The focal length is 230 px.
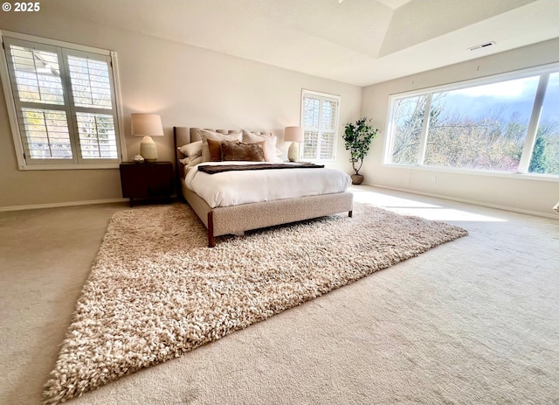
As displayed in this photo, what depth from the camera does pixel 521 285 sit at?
156 centimetres

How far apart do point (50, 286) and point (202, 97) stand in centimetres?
329

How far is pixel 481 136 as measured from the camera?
391 cm

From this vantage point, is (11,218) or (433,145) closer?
(11,218)

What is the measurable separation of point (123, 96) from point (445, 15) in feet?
14.5

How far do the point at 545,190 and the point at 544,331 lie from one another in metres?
3.31

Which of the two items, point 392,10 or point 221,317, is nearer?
point 221,317

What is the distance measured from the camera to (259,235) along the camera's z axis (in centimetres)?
225

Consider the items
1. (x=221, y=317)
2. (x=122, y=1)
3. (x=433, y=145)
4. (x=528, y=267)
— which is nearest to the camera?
(x=221, y=317)

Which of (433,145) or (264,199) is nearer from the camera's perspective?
(264,199)

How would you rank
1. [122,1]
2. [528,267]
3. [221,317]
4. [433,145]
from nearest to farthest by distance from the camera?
1. [221,317]
2. [528,267]
3. [122,1]
4. [433,145]

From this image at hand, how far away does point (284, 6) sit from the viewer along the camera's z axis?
270cm

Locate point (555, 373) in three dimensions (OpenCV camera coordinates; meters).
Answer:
(1.13, 0.70, 0.93)

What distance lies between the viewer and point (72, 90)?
3.02 metres

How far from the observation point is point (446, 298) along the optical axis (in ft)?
4.60

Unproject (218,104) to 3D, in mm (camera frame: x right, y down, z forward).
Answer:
(-1051, -1694, 3941)

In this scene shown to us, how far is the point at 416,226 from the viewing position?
260 cm

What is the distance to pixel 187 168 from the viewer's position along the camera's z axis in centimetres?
321

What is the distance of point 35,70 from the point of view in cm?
282

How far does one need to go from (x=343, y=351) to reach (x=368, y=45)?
4.21 metres

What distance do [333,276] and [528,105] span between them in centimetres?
429

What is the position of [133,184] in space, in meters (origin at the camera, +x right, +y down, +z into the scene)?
(-2.01, -0.25, 3.13)

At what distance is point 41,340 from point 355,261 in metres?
1.82
